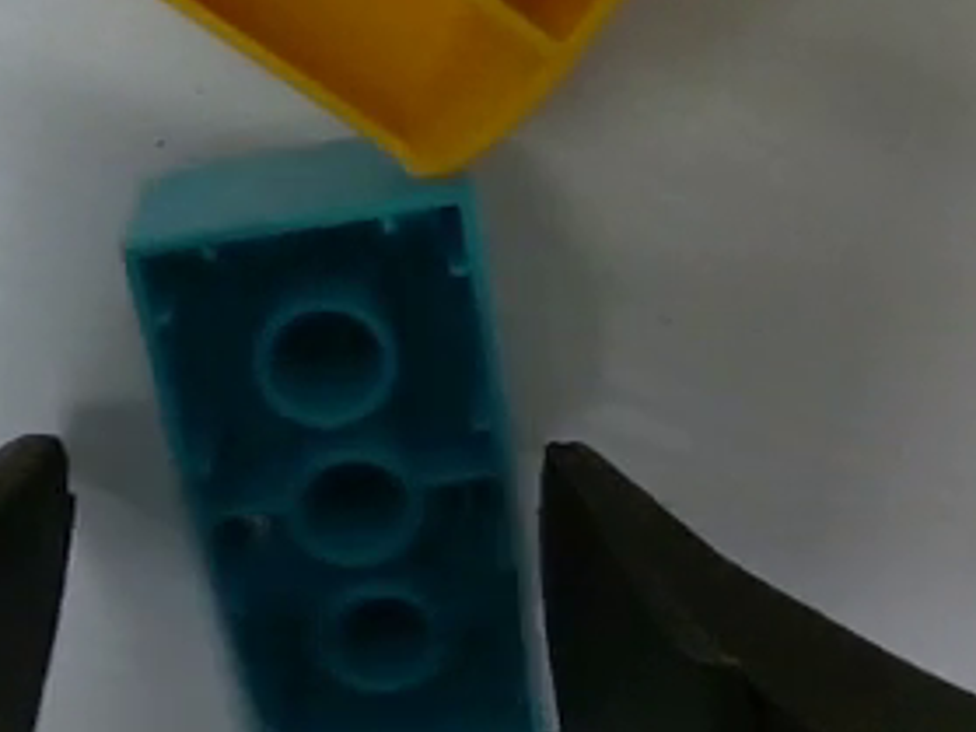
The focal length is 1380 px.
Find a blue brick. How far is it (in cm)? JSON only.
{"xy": [309, 285], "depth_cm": 12.6}
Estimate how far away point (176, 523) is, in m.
0.160
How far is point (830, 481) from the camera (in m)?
0.160
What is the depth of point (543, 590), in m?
0.152
